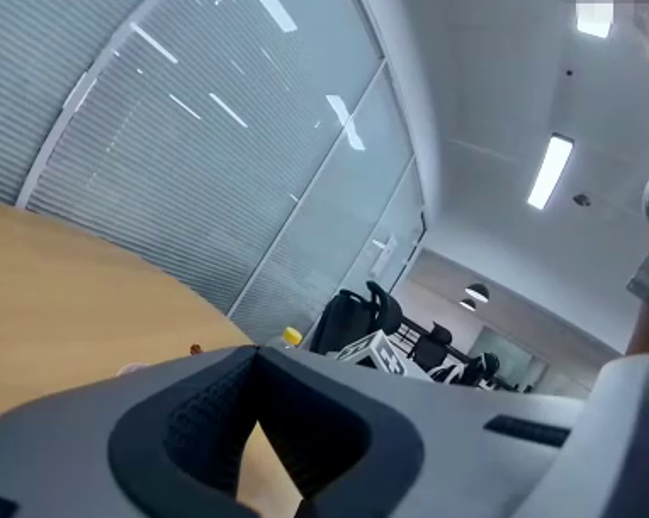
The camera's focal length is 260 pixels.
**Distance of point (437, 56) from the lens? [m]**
1.92 m

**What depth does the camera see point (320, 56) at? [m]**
1.01 m

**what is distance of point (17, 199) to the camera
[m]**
0.38 m

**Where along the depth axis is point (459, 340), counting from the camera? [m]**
4.99 m

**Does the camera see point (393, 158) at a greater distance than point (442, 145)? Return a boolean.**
False

